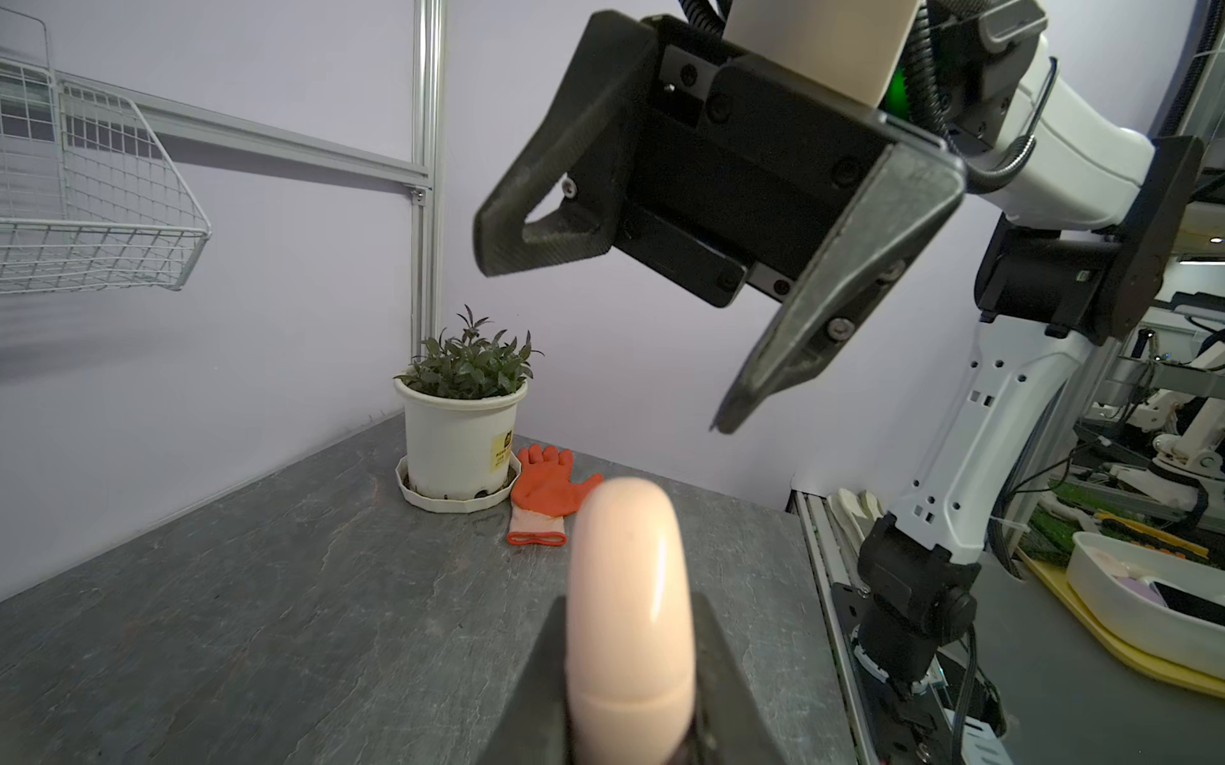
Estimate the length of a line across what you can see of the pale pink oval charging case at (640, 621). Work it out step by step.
Physical size: about 2.0 cm
Opposite edges: (566, 621), (691, 621)
Apparent size = 691 - 566 = 125 px
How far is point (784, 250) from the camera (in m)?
0.15
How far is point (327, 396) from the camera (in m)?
0.66
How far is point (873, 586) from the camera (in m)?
0.40
